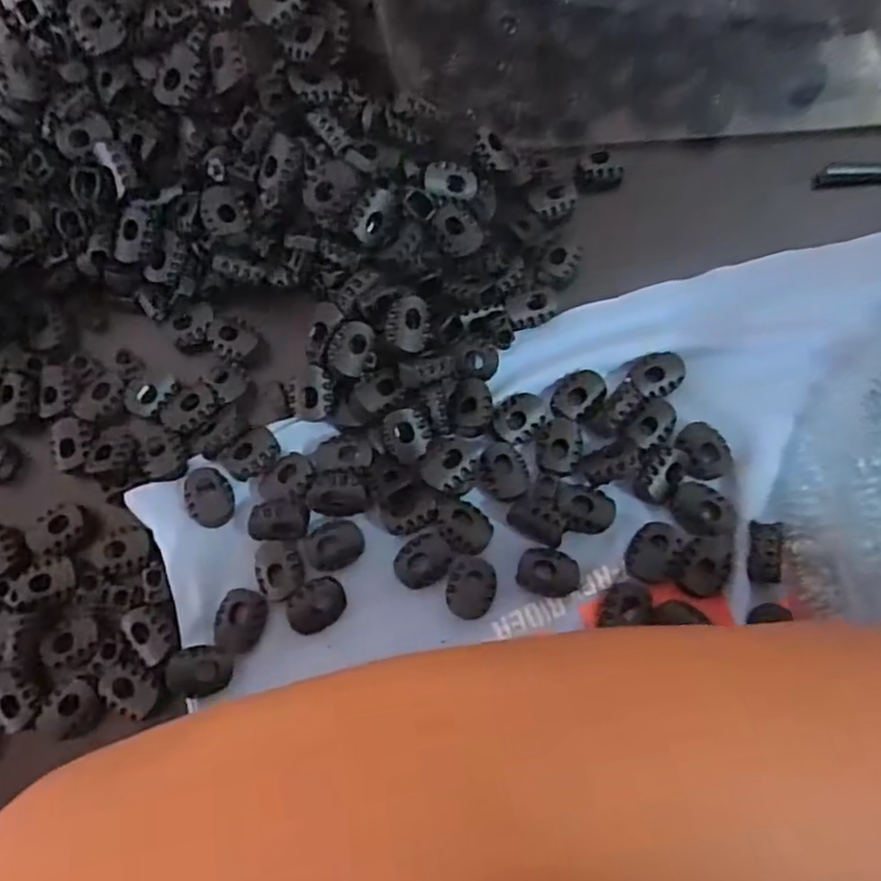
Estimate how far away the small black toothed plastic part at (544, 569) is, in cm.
25.2
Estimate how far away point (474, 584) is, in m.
0.249
